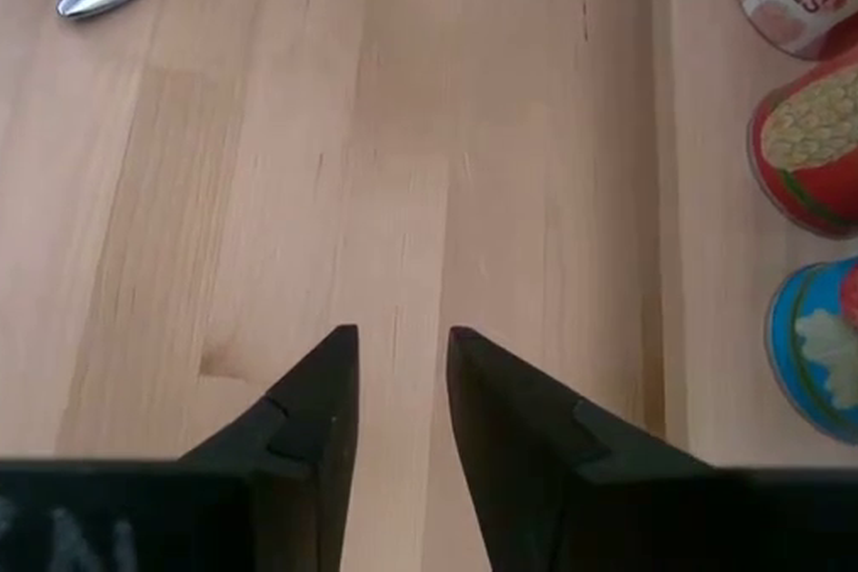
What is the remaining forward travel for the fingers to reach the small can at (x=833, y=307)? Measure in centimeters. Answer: 6.7
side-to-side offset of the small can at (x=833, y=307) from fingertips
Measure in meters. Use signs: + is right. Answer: +0.146
